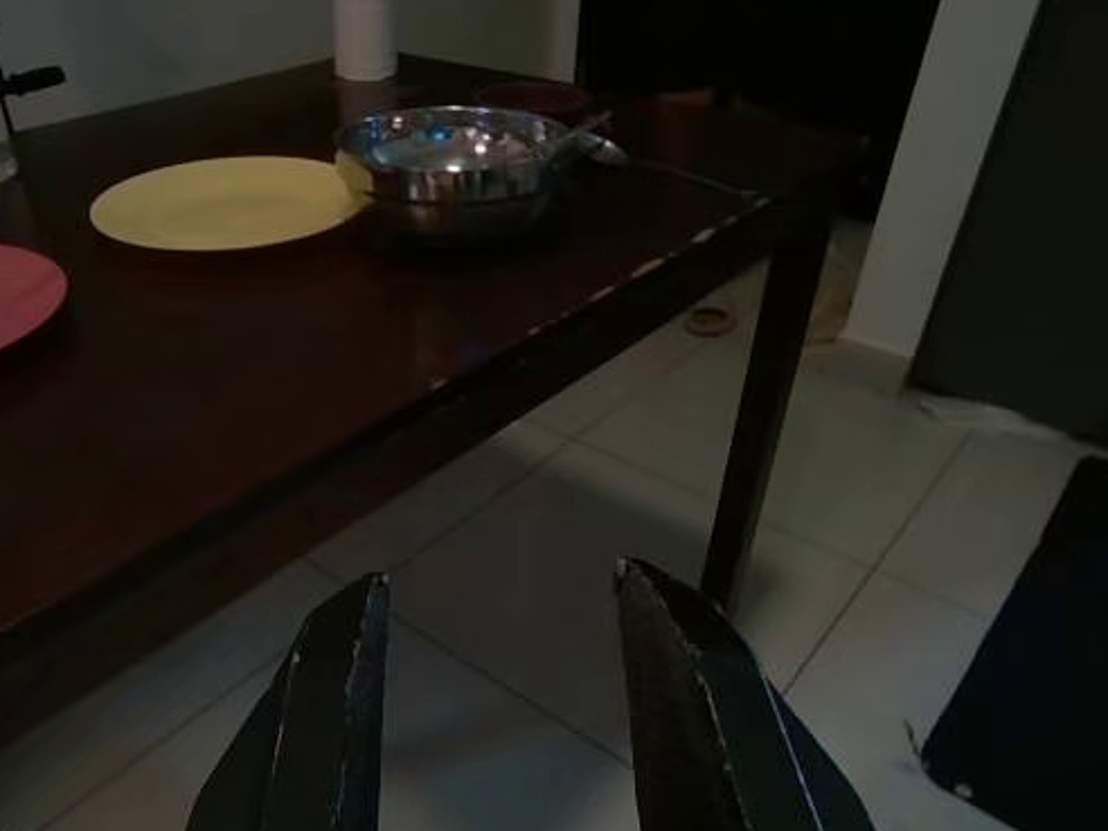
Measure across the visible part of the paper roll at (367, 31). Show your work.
Physical size ≈ 7.0 cm
Edges: (334, 31), (395, 31)
Size in the image = 395 − 334 = 61 px
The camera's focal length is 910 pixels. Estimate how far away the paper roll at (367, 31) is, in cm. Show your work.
Distance = focal length × physical size / size in the image = 910 × 7.0 / 61 = 104.4 cm
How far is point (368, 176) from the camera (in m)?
0.585
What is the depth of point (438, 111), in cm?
67.0
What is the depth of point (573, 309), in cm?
54.1
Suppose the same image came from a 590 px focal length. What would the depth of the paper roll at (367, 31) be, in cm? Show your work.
Distance = focal length × physical size / size in the image = 590 × 7.0 / 61 = 67.7 cm
